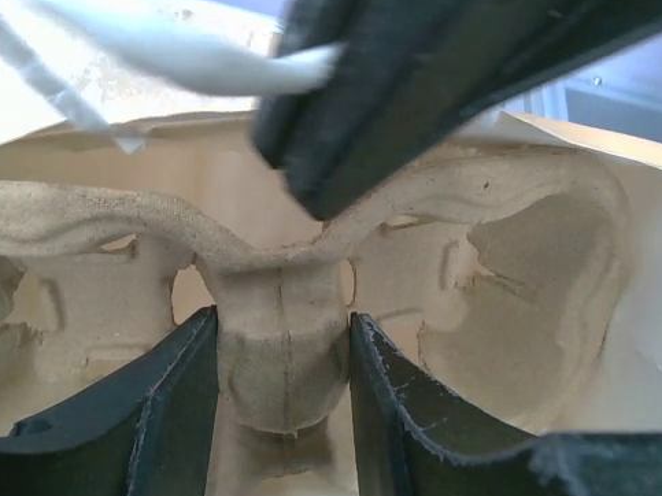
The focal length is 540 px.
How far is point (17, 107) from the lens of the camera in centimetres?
40.9

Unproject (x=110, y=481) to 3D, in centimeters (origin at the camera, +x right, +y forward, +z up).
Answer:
(-2.5, 6.0, -2.7)

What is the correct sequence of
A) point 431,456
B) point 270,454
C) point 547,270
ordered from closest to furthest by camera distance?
point 431,456
point 270,454
point 547,270

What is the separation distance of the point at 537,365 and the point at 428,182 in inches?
3.44

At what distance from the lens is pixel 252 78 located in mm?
59

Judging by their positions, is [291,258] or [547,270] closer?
[291,258]

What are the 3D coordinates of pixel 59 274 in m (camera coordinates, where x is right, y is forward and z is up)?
(-0.083, 0.160, -0.008)

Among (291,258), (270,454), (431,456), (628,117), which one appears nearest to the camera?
(431,456)

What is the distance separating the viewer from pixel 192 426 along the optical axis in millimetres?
102

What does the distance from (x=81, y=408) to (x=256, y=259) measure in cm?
5.3

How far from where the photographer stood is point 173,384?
9.1cm

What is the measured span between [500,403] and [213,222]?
0.120 meters

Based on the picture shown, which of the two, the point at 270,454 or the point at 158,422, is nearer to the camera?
the point at 158,422

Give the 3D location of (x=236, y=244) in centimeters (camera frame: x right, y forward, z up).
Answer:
(-2.2, 12.1, 0.1)

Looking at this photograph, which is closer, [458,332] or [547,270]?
[547,270]

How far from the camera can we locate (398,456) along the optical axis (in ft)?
0.223

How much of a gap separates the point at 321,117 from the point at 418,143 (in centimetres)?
1.7

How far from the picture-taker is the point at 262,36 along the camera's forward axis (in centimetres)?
50.4

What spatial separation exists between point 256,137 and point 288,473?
0.114 m

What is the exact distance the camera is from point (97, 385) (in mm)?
90

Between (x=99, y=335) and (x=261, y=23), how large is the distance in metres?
0.419

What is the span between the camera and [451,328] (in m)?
0.195

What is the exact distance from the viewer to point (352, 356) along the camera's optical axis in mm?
127
